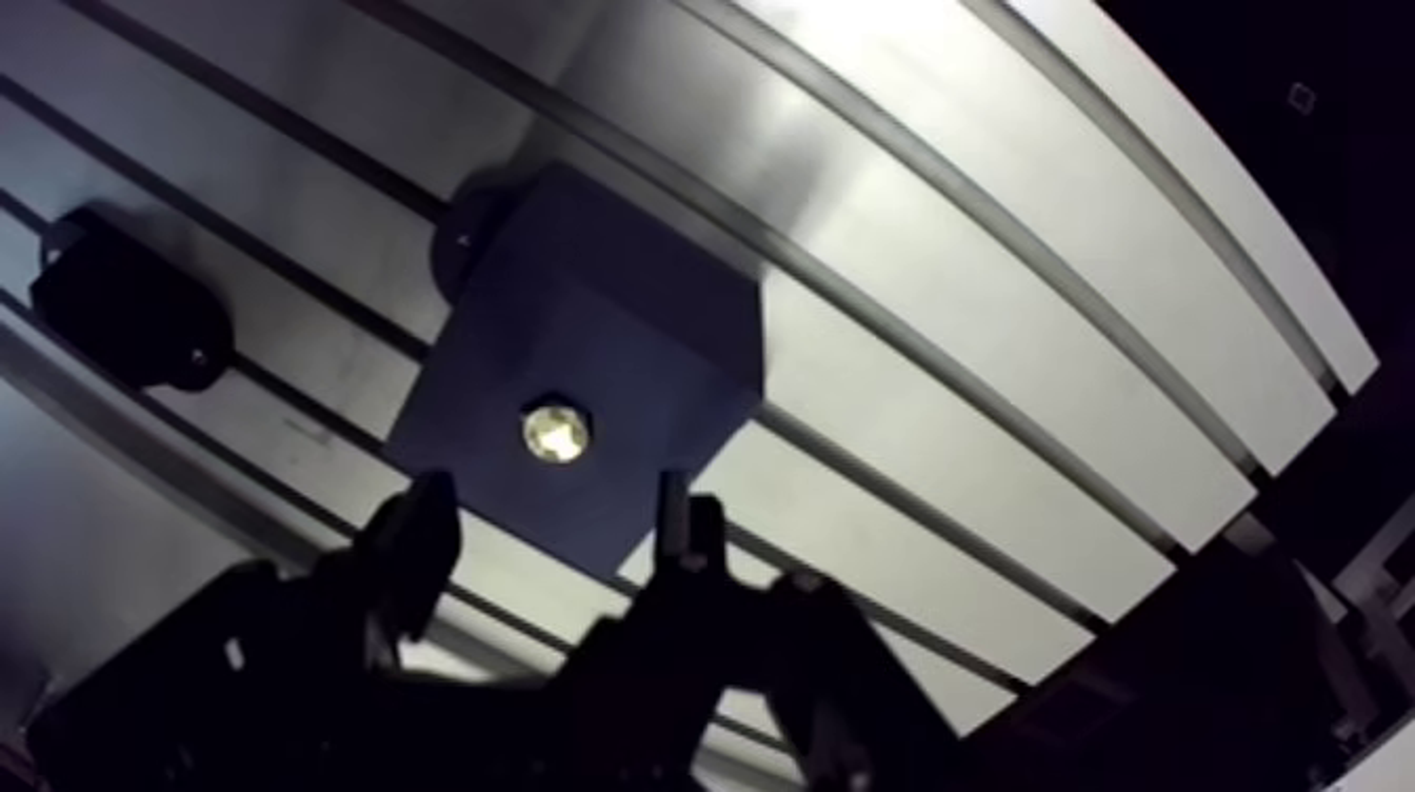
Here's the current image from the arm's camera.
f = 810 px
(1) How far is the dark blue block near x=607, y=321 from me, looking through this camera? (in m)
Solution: About 0.186m from the camera.
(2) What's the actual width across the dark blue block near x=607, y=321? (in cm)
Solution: About 7.3cm across.
